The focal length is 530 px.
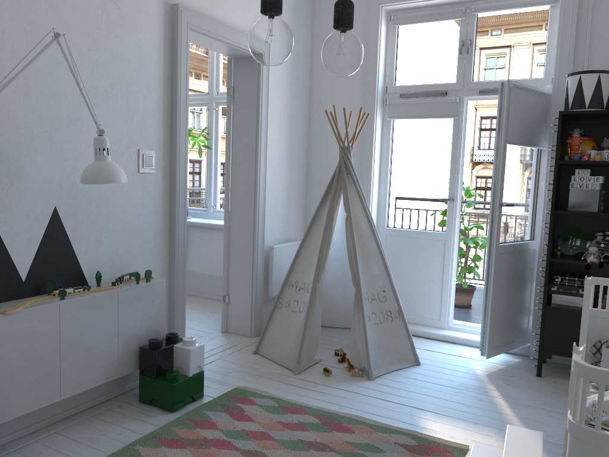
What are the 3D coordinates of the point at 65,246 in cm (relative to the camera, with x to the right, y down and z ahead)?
(-115, 6, 254)

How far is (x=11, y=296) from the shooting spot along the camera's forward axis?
91.5 inches

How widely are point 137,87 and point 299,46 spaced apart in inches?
71.6

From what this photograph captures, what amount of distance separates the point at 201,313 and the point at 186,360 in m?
1.86

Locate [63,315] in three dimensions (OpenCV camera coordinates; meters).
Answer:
(-1.08, 0.37, 2.36)

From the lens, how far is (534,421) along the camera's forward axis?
2.74 m

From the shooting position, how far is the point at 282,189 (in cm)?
422

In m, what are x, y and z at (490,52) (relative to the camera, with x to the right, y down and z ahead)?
(1.37, -1.33, 3.89)

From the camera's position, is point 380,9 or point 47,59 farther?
point 380,9

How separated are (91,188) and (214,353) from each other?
147 centimetres

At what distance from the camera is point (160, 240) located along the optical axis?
3.10 m

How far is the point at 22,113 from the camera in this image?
2.30m

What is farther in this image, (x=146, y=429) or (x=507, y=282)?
(x=507, y=282)

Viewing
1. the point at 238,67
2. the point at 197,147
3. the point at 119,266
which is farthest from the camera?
the point at 197,147

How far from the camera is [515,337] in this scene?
146 inches

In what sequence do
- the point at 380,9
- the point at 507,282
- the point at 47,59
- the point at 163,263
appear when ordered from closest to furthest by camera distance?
the point at 47,59 < the point at 163,263 < the point at 507,282 < the point at 380,9

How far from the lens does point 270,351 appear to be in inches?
140

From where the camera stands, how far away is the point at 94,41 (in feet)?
8.49

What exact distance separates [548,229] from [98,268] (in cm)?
289

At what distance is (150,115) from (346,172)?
137 cm

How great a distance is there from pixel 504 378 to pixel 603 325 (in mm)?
1065

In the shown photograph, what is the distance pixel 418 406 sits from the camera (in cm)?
286

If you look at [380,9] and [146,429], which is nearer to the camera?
[146,429]
